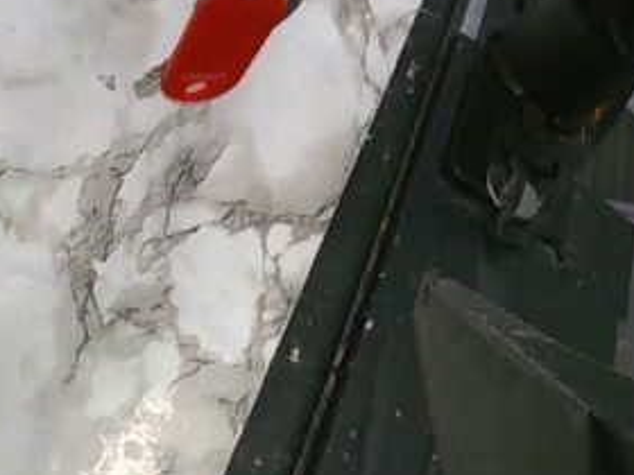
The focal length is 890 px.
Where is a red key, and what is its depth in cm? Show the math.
Position in the image: (229, 23)
Opposite edges: (193, 16), (253, 60)
Apparent size = sqrt((253 - 193)^2 + (60 - 16)^2) = 74 px
Physical size: about 1.8 cm
Depth = focal length * physical size / apparent size = 890 * 1.8 / 74 = 21.6 cm
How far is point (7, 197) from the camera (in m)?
0.310
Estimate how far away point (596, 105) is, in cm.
44.1
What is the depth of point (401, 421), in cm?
33.9
